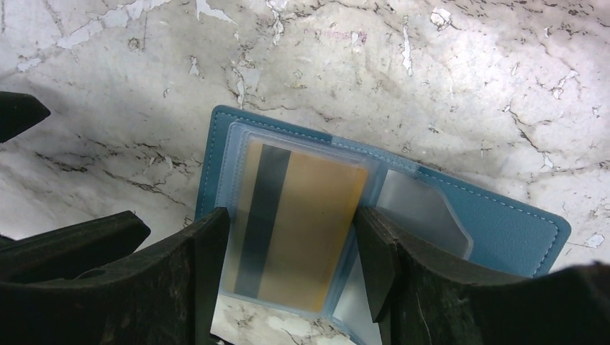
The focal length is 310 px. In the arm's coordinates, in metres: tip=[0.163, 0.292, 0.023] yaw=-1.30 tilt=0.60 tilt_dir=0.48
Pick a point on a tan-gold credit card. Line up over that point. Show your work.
Tan-gold credit card: at (301, 188)
Going straight down, the gripper lands at: (294, 210)
Error right in the picture ≈ 0.004 m
Error up in the picture ≈ 0.011 m
Picture right, in the arm's axes = (cos(yaw), sin(yaw)) = (cos(-1.30), sin(-1.30)) = (0.267, -0.964)
Picture up, in the arm's axes = (-sin(yaw), cos(yaw)) = (0.964, 0.267)
Move = error right × picture right + error up × picture up = 0.004 × (0.267, -0.964) + 0.011 × (0.964, 0.267) = (0.012, -0.001) m
Target = tip + move = (0.163, 0.292) + (0.012, -0.001) = (0.175, 0.291) m
Length of the move = √(0.012² + (-0.001)²) = 0.012 m
Lined up before moving (within 0.02 m)? 0.012 < 0.02, so yes
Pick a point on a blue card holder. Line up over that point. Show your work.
Blue card holder: at (507, 235)
Going straight down, the gripper lands at: (294, 210)
Error right in the picture ≈ 0.102 m
Error up in the picture ≈ -0.010 m
Picture right, in the arm's axes = (cos(yaw), sin(yaw)) = (cos(-1.30), sin(-1.30)) = (0.267, -0.964)
Picture up, in the arm's axes = (-sin(yaw), cos(yaw)) = (0.964, 0.267)
Move = error right × picture right + error up × picture up = 0.102 × (0.267, -0.964) + (-0.010) × (0.964, 0.267) = (0.018, -0.101) m
Target = tip + move = (0.163, 0.292) + (0.018, -0.101) = (0.181, 0.191) m
Length of the move = √(0.018² + (-0.101)²) = 0.103 m
Lined up before moving (within 0.02 m)? 0.103 ≥ 0.02, so no
